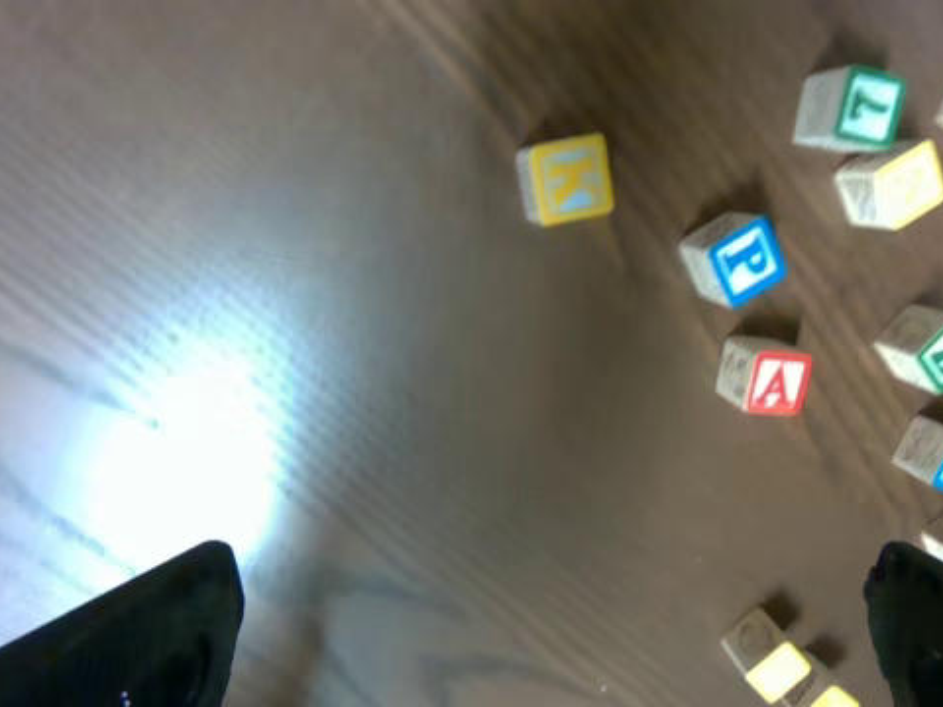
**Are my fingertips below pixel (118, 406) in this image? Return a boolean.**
True.

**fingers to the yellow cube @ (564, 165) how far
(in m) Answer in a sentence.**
The yellow cube @ (564, 165) lies roughly 0.185 metres from the fingertips.

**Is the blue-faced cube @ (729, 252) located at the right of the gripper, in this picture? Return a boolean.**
True

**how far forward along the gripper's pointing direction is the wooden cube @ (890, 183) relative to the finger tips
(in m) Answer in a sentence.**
For the fingertips to be even with the wooden cube @ (890, 183), the arm must advance 0.216 metres.

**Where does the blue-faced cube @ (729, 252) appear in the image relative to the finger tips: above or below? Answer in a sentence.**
In the image, the blue-faced cube @ (729, 252) is above the finger tips.

